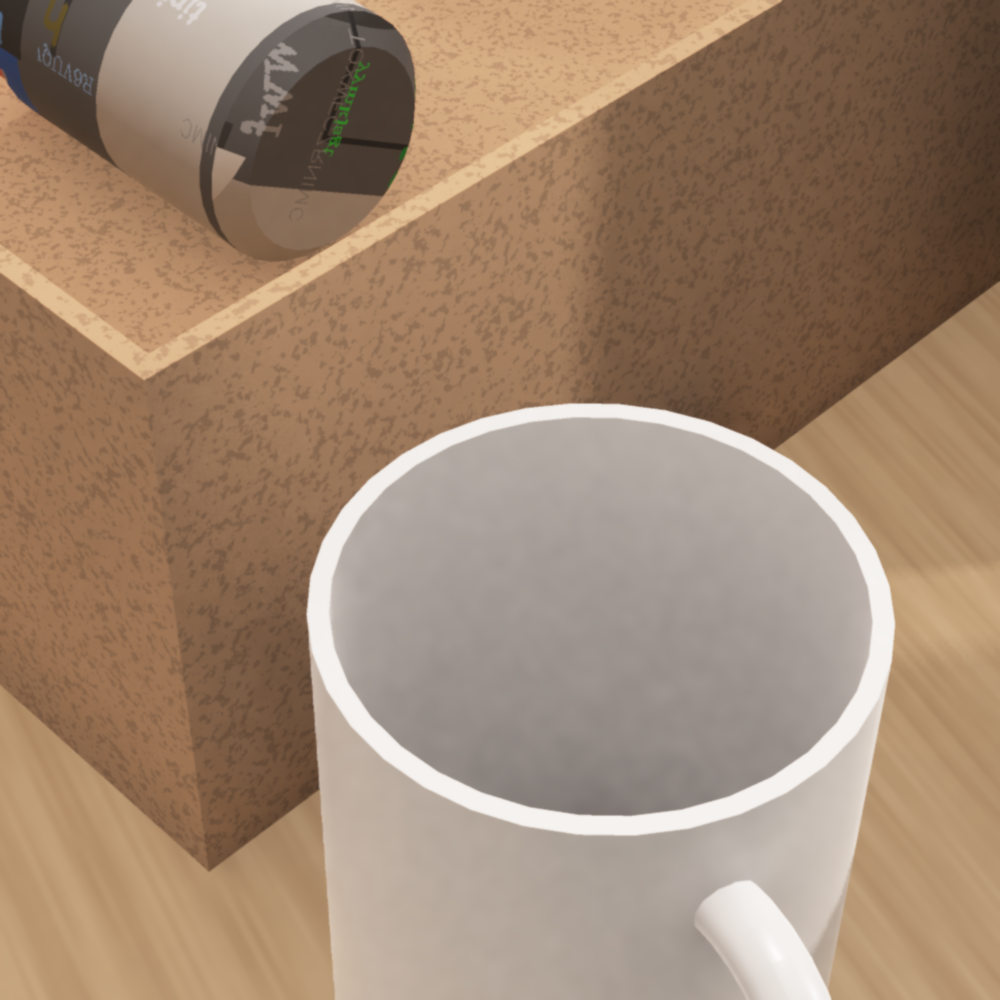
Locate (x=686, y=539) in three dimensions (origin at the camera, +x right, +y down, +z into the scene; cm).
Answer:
(3.0, 0.6, 36.6)

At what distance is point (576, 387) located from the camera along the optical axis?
1.406 ft

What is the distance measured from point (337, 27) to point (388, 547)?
0.637ft

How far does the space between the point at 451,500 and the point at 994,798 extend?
14.1 cm

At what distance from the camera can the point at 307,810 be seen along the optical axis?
1.418 ft

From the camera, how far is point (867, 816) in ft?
1.418

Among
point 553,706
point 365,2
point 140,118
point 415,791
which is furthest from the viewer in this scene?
point 365,2

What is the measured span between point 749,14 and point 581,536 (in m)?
0.104

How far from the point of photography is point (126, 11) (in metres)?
0.519

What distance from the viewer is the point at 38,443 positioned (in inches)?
14.89

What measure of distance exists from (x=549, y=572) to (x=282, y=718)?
0.066 m

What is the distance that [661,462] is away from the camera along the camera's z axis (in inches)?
14.04

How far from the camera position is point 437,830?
30.6cm

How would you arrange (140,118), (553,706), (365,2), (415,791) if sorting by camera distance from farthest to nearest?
(365,2) → (140,118) → (553,706) → (415,791)

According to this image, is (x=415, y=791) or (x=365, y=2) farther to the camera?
(x=365, y=2)

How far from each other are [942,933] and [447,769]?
0.095 m

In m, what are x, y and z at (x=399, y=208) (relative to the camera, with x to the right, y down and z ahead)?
(-0.016, -0.046, 0.367)

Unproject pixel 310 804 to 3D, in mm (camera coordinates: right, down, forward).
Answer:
(-36, 57, 433)

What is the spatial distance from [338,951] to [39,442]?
3.77 inches

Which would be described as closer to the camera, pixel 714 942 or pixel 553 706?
pixel 714 942

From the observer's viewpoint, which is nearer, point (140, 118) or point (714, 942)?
point (714, 942)

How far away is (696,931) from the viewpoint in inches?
12.37

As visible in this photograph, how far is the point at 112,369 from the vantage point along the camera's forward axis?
34.4cm
